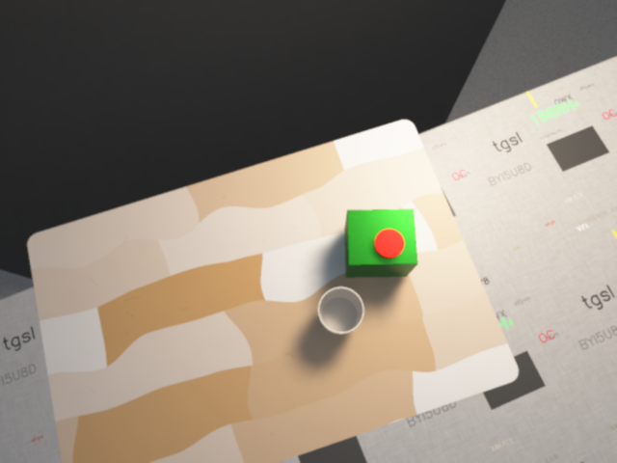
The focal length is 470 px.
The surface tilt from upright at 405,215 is 90°.
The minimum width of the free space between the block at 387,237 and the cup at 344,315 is 2 cm.
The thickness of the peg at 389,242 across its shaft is 3 cm.
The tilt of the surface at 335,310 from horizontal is 0°.
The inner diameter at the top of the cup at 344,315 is 4 cm.
